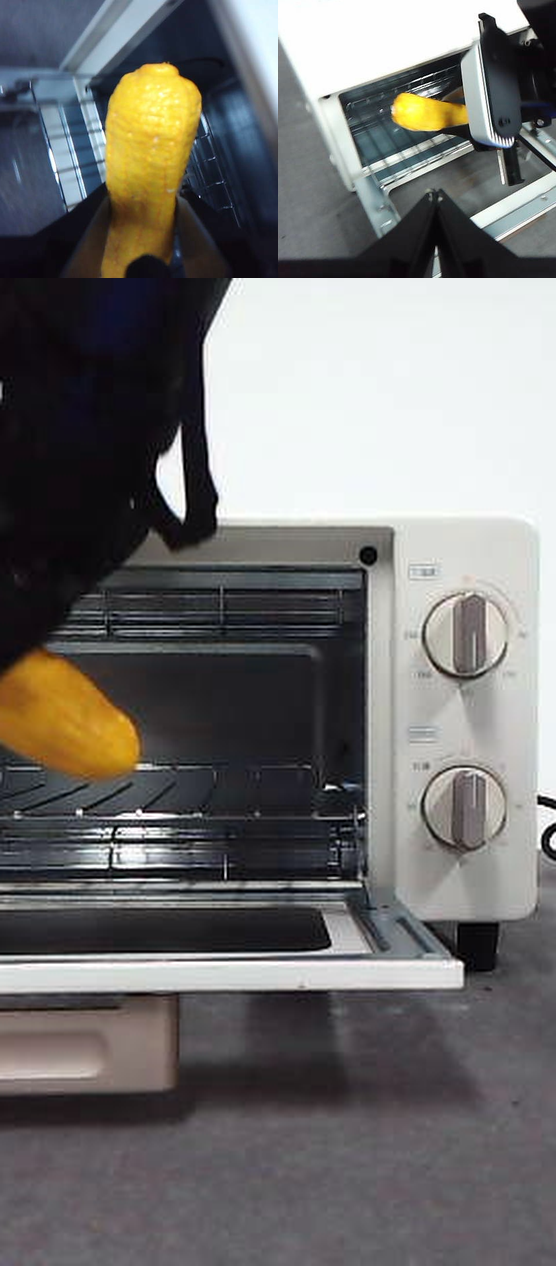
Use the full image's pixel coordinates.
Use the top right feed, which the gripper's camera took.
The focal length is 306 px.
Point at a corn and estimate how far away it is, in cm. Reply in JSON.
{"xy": [427, 113], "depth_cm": 27.6}
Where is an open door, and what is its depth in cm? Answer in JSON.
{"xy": [545, 191], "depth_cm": 40.2}
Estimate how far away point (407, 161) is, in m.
0.44
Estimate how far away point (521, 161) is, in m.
0.49
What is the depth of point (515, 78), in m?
0.23
